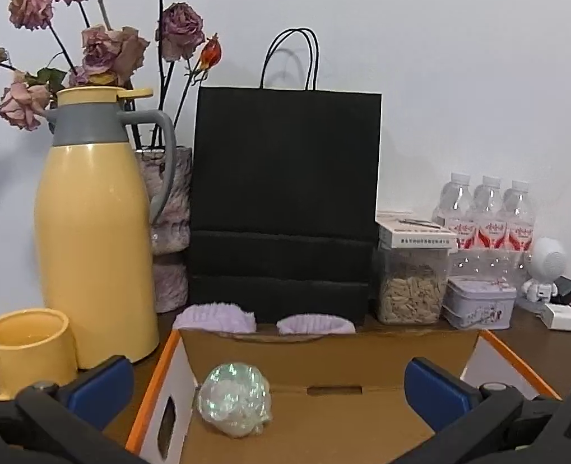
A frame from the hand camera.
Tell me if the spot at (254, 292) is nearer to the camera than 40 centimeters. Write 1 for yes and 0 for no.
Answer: 0
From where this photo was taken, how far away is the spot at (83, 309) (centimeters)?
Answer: The camera is 39.6 centimeters from the spot at (83, 309).
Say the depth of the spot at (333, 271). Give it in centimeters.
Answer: That's 56.7 centimeters.
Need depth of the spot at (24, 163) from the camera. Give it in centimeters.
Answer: Somewhere near 63.6 centimeters.
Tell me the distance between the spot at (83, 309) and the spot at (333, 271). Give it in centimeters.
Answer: roughly 32.8 centimeters
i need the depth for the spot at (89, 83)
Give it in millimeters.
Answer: It's 431 millimeters away.
